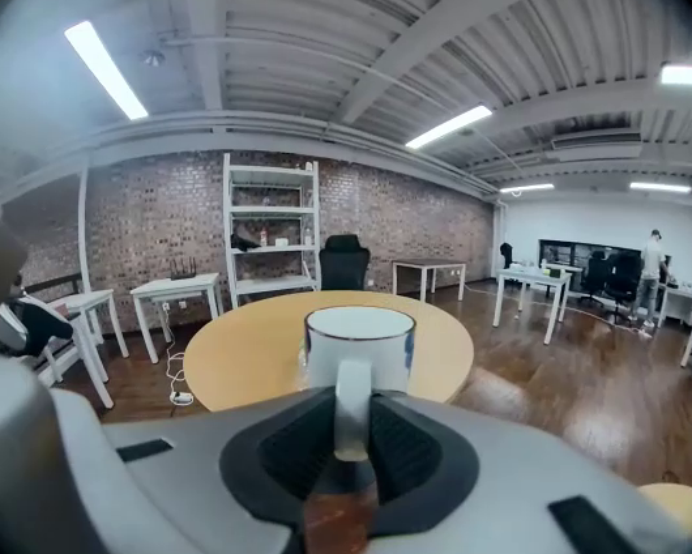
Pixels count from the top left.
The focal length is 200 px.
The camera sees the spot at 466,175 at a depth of three hundred fifty-seven centimetres.
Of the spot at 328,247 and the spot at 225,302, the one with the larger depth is the spot at 225,302.
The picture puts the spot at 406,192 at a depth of three hundred fifty-two centimetres.
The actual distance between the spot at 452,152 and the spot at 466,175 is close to sixty-two centimetres.
